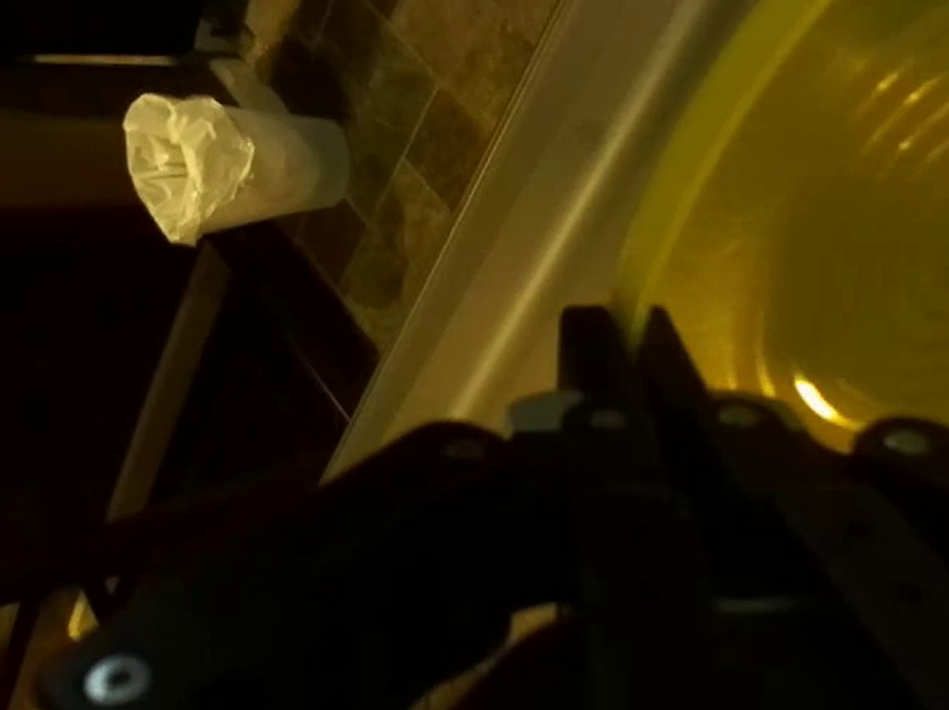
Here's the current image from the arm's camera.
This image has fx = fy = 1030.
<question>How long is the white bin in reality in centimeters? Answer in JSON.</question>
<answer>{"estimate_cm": 38.2}</answer>
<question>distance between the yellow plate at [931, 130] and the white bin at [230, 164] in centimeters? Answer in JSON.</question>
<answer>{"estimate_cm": 152.9}</answer>
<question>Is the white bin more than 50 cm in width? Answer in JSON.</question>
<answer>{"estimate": false}</answer>
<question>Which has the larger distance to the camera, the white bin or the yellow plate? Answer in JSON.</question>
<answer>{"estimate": "white bin"}</answer>
